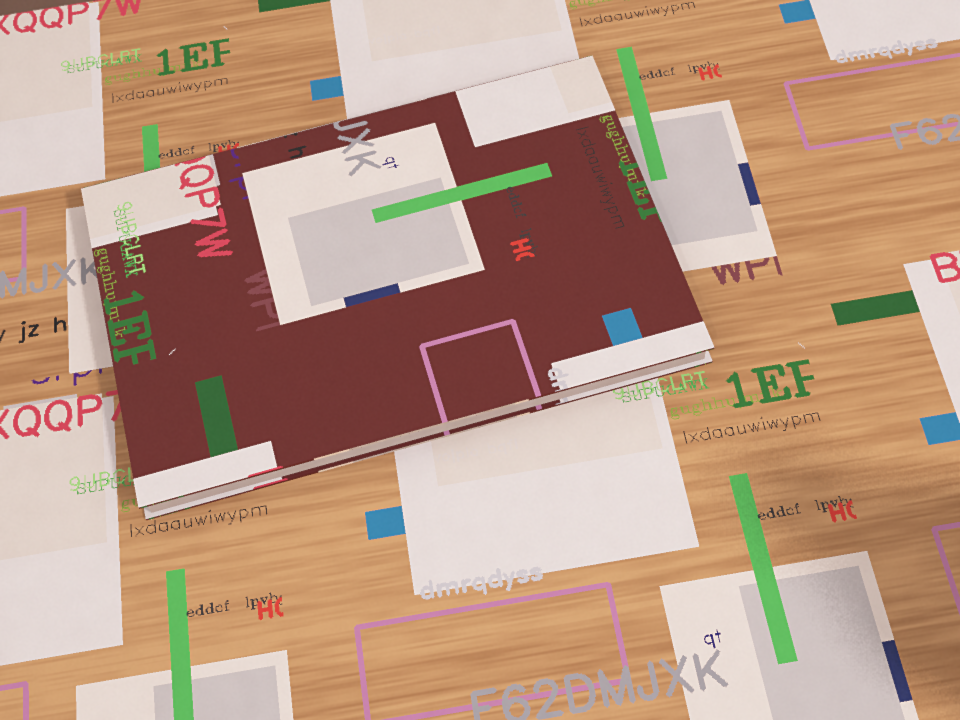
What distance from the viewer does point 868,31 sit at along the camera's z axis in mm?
523

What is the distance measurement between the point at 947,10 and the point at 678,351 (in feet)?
0.564

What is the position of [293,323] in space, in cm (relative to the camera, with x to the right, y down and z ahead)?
(-5.8, -1.1, 46.8)

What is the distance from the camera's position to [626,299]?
1.526 ft

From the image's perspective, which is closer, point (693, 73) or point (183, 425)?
point (183, 425)

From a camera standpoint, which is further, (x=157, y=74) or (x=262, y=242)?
(x=157, y=74)

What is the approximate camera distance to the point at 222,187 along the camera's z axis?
49.6 centimetres

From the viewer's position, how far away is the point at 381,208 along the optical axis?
1.601 feet

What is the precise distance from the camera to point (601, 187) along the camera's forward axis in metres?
0.486

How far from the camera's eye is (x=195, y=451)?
449 millimetres

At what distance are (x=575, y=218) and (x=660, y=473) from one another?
8.9cm

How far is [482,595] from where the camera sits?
430mm

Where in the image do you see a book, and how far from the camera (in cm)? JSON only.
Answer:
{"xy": [383, 285], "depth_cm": 47.3}

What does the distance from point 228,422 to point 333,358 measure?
3.7 cm

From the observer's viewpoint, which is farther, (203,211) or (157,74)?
(157,74)

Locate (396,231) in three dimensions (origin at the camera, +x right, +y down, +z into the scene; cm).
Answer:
(-2.7, -4.1, 48.3)

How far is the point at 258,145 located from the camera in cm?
50.4

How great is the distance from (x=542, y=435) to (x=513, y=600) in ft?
0.173
